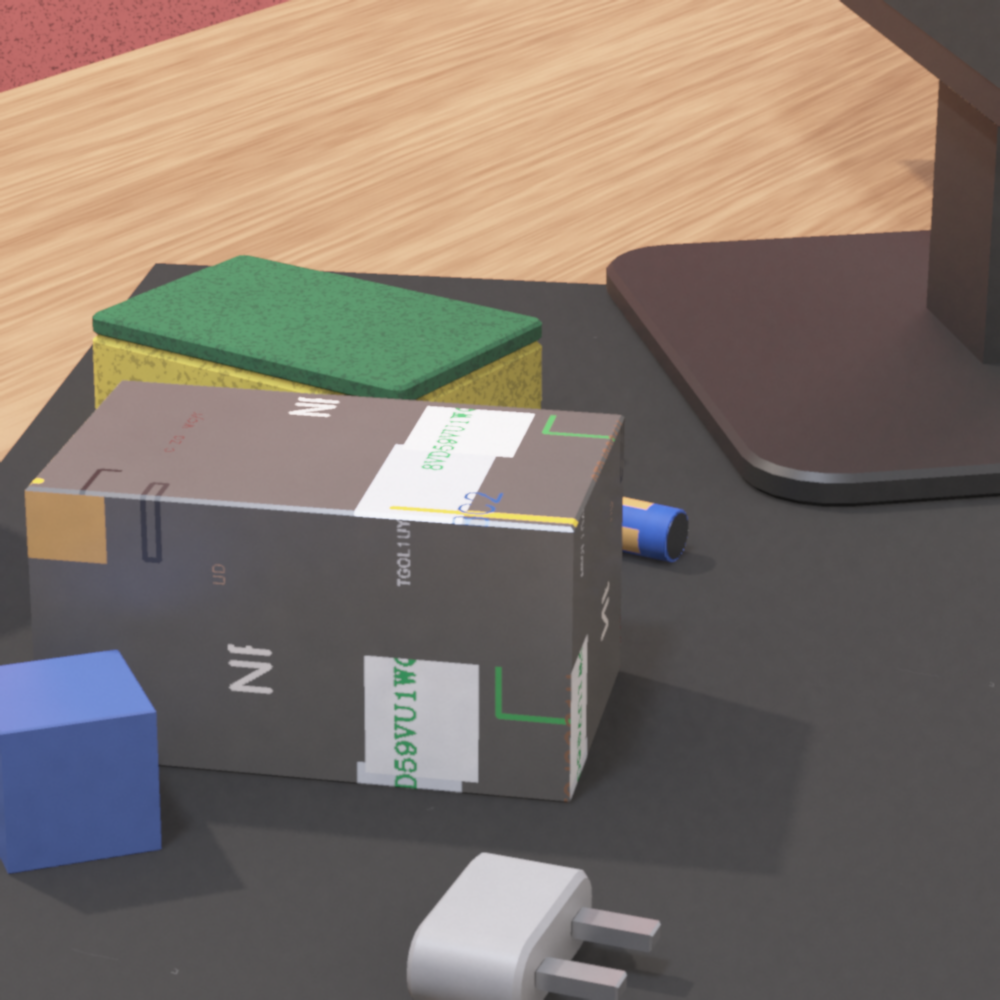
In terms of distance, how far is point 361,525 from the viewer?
0.732 meters

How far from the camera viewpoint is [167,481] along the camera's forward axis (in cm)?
74.8

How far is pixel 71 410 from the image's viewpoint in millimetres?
986

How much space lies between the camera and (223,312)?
95.1cm

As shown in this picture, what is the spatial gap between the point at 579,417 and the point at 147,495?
111 mm

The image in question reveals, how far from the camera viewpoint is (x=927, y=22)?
3.271ft

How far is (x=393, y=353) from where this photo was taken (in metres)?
0.918

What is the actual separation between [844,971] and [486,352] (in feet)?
0.954

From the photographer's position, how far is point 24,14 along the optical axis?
3.423m

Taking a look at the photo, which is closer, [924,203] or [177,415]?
[177,415]

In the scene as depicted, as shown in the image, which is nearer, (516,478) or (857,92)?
(516,478)

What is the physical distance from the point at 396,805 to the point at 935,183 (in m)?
0.366

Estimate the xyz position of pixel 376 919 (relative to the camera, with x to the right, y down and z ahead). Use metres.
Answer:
(-0.026, 0.089, 0.698)

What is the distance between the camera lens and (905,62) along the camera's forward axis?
138.9 cm

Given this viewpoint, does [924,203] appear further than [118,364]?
Yes

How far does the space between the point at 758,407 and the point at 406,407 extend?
19.5cm

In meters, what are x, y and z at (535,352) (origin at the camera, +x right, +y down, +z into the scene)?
(0.010, -0.042, 0.946)
